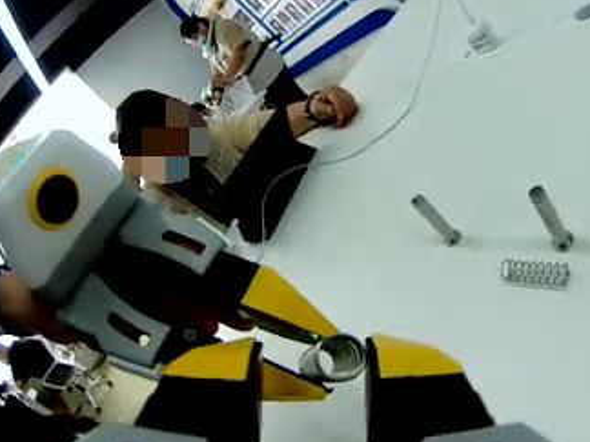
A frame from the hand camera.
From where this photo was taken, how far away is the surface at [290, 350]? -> Approximately 0.393 meters
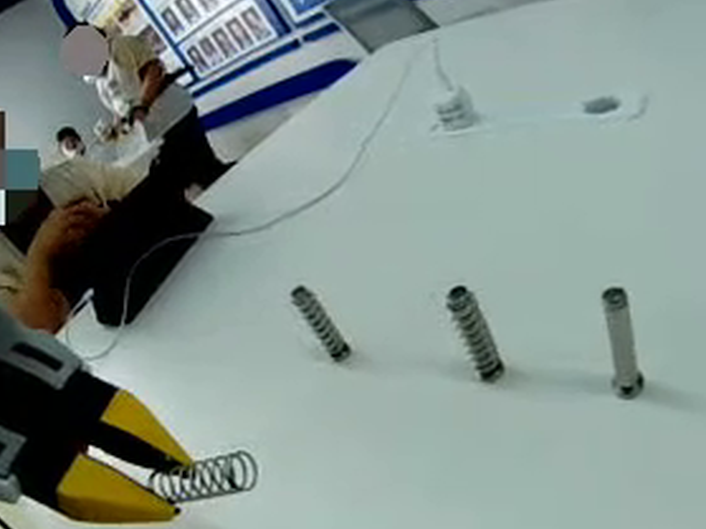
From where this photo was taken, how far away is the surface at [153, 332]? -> Approximately 0.548 meters
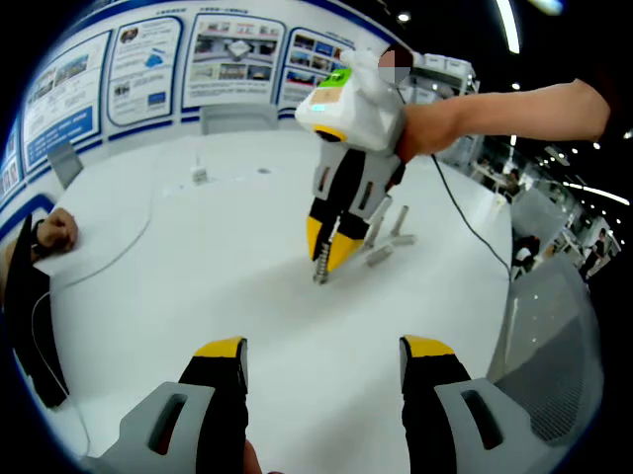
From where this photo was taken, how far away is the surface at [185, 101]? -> Approximately 1.273 meters
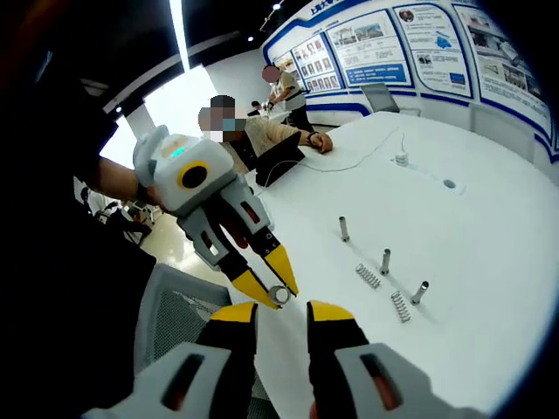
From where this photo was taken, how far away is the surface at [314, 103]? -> Approximately 3.130 meters
